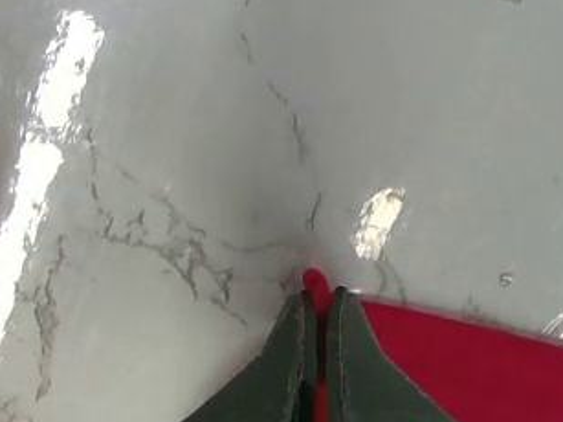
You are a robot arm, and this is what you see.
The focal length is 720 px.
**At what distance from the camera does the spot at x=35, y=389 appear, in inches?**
Approximately 6.1 inches.

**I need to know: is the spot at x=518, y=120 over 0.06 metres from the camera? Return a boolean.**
true

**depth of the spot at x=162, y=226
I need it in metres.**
0.145 metres.

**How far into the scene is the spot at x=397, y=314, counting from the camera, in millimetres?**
It's about 154 millimetres away.

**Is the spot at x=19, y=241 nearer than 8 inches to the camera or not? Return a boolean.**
true

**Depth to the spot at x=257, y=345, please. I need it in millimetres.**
I'd say 156 millimetres.

